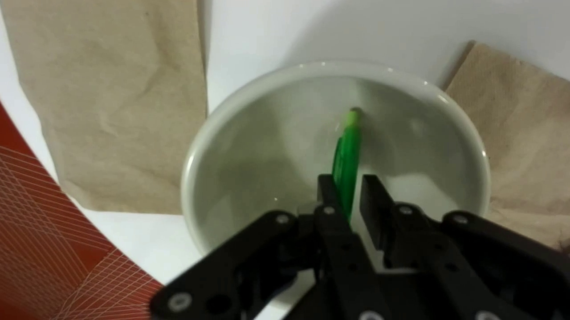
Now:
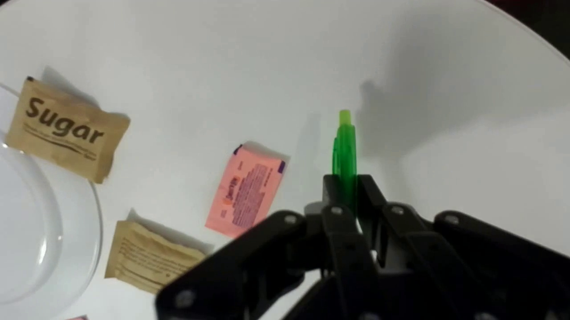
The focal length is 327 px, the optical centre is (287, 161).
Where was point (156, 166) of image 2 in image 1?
out of view
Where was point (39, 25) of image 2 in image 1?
out of view
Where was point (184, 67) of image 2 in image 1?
out of view
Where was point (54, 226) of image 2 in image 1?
out of view
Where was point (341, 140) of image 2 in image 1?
moved
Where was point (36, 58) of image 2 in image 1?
out of view
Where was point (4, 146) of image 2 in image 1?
out of view
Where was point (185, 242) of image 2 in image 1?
out of view
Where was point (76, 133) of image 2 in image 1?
out of view
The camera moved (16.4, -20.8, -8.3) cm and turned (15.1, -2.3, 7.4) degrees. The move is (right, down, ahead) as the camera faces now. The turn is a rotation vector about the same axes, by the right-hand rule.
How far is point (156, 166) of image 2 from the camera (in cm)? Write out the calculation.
Match in image 1: out of view, so can't triangulate
Depth by eye ≈ 20.7 cm
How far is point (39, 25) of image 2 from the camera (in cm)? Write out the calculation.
Match in image 1: out of view, so can't triangulate
Depth by eye ≈ 18.5 cm
